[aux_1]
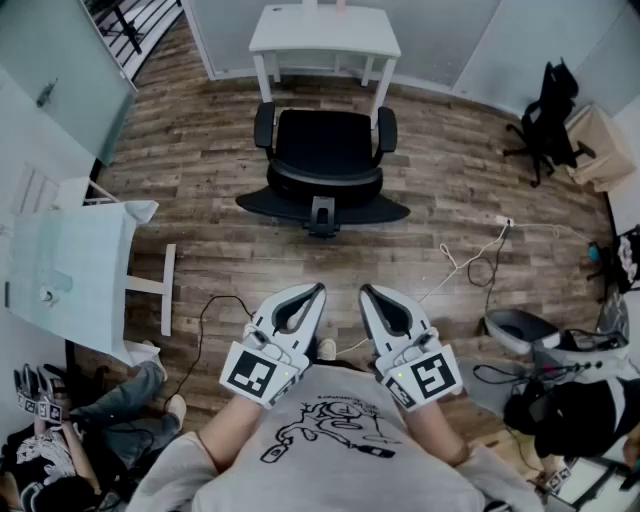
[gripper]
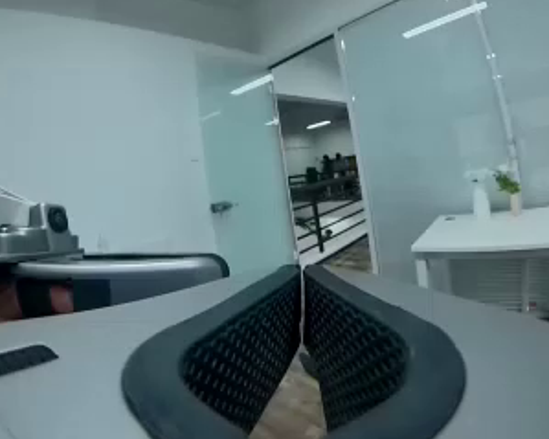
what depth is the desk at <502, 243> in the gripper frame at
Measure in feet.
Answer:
~3.3 ft
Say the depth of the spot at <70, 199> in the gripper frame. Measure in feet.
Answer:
~5.0 ft
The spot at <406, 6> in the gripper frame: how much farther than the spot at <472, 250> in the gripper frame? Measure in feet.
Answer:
~0.9 ft
